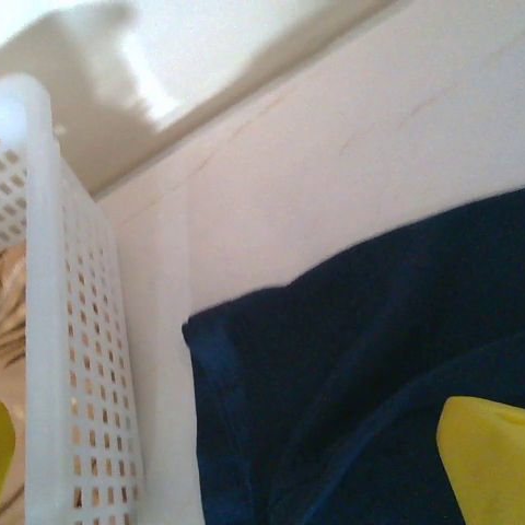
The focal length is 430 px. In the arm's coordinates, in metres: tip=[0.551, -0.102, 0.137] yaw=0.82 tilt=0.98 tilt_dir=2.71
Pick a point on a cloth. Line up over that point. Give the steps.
Cloth: pixel (327, 372)
Spot straight below the gripper: (331, 446)
Gap right in the image ≈ 0.002 m
Gap up in the image ≈ 0.032 m
Image right, in the arm's axes = (cos(yaw), sin(yaw)) = (cos(0.82), sin(0.82)) = (0.682, 0.731)
Image up, in the arm's axes = (-sin(yaw), cos(yaw)) = (-0.731, 0.682)
Move = gap right * image right + gap up * image up = 0.002 * (0.682, 0.731) + 0.032 * (-0.731, 0.682) = (-0.022, 0.023) m
Target = tip + move = (0.551, -0.102) + (-0.022, 0.023) = (0.529, -0.079) m
Length of the move = sqrt((-0.022)^2 + 0.023^2) = 0.032 m
Lined up before moving (within 0.02 m)? 0.032 >= 0.02, so no
